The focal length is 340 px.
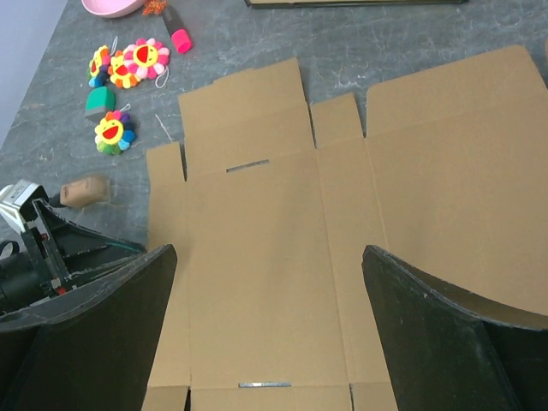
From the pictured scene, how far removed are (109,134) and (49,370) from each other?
512 millimetres

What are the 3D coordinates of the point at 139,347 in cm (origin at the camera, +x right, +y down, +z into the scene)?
(-4.4, 4.7, 11.0)

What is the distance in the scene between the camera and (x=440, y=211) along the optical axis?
0.340 m

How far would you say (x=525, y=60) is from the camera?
350mm

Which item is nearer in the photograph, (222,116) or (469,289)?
(469,289)

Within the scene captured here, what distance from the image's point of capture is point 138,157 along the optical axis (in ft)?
1.649

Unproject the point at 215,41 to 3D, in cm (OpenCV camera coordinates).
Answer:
(-8.8, -25.3, 51.1)

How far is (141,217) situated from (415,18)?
44.0 centimetres

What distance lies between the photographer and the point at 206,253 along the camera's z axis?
41.9cm

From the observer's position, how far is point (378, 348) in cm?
32.5

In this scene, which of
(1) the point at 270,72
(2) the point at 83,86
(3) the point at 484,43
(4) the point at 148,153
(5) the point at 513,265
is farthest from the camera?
(2) the point at 83,86

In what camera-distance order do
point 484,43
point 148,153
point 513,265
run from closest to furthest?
1. point 513,265
2. point 484,43
3. point 148,153

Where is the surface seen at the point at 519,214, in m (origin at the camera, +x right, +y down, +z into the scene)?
(0.235, 0.008, 0.315)

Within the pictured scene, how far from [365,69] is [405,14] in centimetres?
8.6

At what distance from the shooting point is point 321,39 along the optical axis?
44.5cm

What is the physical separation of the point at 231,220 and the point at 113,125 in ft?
0.849

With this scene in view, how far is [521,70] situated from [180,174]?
41.9 centimetres

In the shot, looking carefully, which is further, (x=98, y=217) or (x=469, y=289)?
(x=98, y=217)

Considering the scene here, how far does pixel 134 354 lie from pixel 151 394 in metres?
0.348

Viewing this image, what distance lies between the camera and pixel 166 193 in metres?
0.465

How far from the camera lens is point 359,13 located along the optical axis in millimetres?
436

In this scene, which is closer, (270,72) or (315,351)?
(315,351)

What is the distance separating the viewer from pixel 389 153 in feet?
1.225
